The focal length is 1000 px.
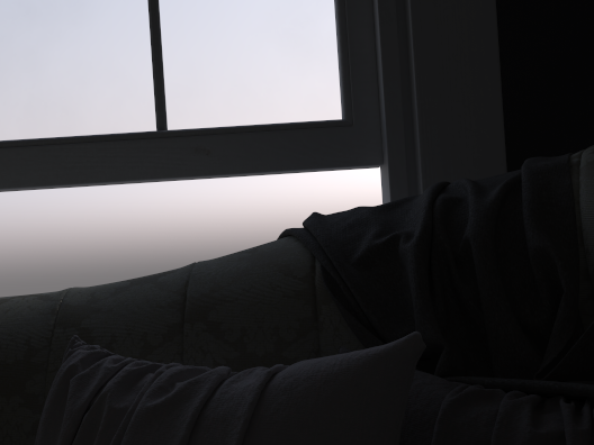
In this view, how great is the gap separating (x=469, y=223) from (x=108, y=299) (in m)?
0.58

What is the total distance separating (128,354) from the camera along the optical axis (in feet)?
4.87

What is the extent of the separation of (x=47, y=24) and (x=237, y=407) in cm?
126

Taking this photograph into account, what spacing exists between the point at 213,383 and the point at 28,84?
115 cm

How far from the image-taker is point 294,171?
7.03 ft

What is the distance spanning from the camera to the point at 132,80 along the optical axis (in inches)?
84.4

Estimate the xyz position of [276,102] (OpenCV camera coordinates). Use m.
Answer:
(-0.05, -0.26, 2.17)

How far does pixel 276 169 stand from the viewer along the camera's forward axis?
213 cm

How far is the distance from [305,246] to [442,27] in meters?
0.72

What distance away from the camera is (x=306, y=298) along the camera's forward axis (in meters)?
1.50

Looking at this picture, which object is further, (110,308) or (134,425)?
(110,308)

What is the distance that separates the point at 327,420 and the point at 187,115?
1.16 meters

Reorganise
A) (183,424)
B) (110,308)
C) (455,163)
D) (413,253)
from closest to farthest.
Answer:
(183,424) → (413,253) → (110,308) → (455,163)

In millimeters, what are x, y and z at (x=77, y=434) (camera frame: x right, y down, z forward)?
(-279, 268, 1239)

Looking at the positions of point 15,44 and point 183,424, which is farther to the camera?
point 15,44

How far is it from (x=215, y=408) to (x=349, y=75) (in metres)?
1.14

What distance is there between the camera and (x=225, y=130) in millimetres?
2132

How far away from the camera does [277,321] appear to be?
1.49m

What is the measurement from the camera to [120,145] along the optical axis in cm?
211

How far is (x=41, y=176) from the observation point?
2.09 m

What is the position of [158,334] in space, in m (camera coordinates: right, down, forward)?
(-0.21, 0.17, 1.50)

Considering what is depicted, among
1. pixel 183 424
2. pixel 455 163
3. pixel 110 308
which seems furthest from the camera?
pixel 455 163
